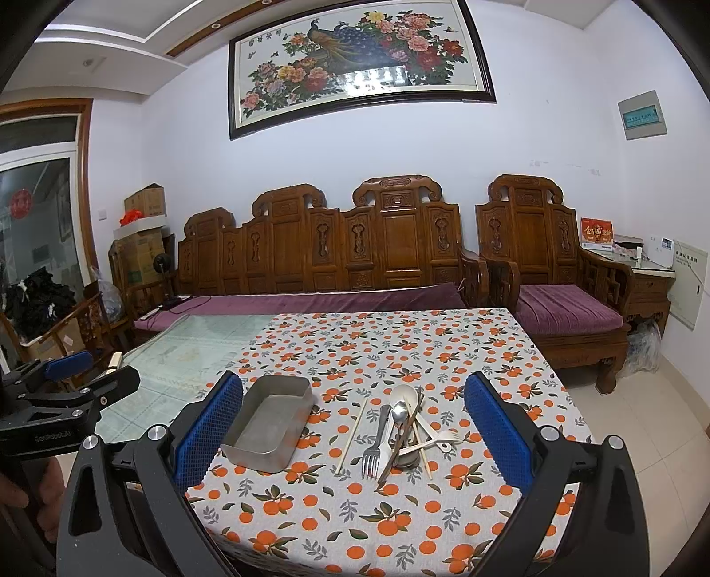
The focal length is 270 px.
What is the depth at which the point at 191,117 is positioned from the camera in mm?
1599

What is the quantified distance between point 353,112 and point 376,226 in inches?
29.86

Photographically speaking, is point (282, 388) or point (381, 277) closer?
point (282, 388)

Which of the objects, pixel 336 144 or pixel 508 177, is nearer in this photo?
pixel 508 177

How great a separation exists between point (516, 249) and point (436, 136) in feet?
2.664

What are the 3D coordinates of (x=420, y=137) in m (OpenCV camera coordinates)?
(0.399, -0.962, 1.388)

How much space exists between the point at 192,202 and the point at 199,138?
546 mm

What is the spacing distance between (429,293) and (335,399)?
0.967 m

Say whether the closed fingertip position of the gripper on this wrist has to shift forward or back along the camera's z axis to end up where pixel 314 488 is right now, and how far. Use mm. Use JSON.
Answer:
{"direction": "forward", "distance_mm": 205}

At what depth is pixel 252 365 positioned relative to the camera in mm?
690

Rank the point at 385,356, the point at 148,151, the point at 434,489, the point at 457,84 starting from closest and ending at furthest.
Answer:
the point at 434,489 → the point at 385,356 → the point at 457,84 → the point at 148,151

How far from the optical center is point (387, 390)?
55.0cm

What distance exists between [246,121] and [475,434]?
2.120m

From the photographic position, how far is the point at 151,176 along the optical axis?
1.854 metres

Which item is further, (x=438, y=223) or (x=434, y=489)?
(x=438, y=223)

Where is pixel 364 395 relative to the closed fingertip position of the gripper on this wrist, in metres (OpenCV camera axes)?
(0.023, 0.162, 0.412)

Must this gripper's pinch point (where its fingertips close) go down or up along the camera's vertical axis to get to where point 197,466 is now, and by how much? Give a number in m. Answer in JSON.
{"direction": "down", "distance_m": 0.020}

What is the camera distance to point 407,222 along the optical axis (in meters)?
1.513

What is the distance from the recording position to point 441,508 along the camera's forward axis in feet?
0.901

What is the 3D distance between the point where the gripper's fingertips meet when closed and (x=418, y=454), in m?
0.329

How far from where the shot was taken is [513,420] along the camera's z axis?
0.076m

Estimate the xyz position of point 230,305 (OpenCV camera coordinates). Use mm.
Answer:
(-750, 34, 1561)

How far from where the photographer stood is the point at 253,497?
1.026ft

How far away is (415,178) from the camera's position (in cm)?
145.1

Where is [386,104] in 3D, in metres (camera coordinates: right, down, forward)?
(0.201, -1.191, 1.357)

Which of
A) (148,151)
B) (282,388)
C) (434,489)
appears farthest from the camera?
(148,151)

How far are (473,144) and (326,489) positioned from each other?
173.5cm
